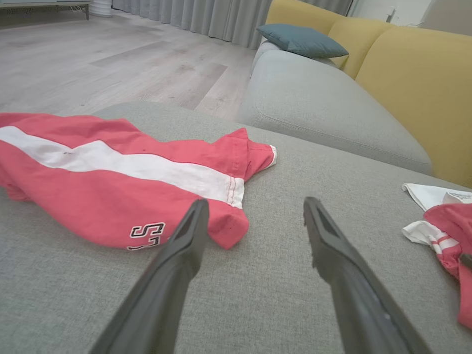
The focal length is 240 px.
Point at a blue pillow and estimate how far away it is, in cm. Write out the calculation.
Position in the image: (302, 40)
Endpoints: (258, 28), (348, 54)
Size in pixels = sqrt((348 - 258)^2 + (54 - 28)^2) = 94 px
Actual size ≈ 65.7 cm
Depth = focal length * actual size / size in pixels = 240 * 65.7 / 94 = 167.7 cm
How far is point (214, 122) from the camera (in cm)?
43.0
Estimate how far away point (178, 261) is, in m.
0.074
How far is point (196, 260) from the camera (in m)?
0.084
